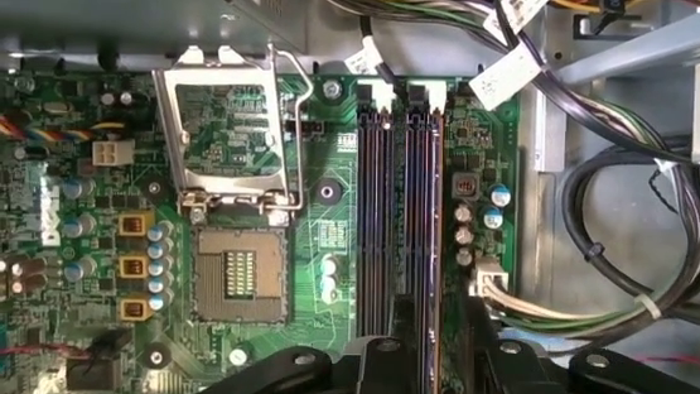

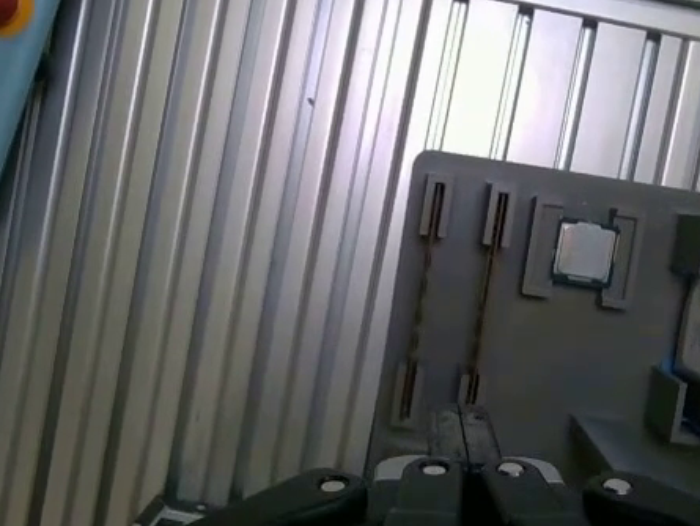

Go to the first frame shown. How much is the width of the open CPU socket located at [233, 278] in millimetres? The true width of the open CPU socket located at [233, 278] is 38 mm.
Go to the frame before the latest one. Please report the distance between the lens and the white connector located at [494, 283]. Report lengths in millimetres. The white connector located at [494, 283] appears at a camera distance of 192 mm.
